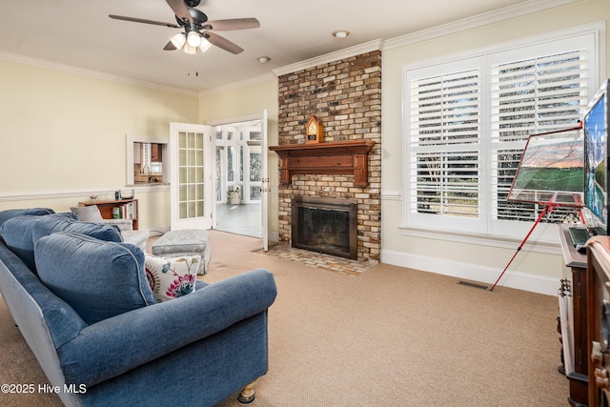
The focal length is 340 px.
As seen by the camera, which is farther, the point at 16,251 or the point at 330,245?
the point at 330,245

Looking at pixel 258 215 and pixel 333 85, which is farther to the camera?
pixel 258 215

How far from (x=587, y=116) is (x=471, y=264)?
219 centimetres

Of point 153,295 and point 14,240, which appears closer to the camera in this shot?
point 153,295

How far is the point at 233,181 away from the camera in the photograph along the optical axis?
1259 cm

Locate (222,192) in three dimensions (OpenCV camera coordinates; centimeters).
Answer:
(-296, -41, 1236)

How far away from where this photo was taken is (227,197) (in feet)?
40.7

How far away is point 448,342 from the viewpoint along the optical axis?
242cm

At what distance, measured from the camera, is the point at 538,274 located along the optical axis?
3.43 m

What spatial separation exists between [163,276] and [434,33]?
391cm

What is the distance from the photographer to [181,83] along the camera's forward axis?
6305mm

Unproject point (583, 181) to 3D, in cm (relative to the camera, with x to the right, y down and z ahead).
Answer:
(189, -15, 233)

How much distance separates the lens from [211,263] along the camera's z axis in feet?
14.5

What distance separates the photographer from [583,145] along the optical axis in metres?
2.21

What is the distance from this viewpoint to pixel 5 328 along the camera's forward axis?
2.60m

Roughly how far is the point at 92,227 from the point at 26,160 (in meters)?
4.40

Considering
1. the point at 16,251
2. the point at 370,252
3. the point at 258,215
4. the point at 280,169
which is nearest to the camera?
the point at 16,251

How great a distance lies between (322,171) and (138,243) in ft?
8.35

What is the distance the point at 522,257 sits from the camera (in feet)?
11.5

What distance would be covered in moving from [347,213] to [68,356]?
387 centimetres

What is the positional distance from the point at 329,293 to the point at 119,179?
4.47 metres

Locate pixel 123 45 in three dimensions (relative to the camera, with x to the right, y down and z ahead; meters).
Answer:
(-2.31, -2.02, 4.39)

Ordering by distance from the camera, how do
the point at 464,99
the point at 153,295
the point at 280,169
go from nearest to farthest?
1. the point at 153,295
2. the point at 464,99
3. the point at 280,169
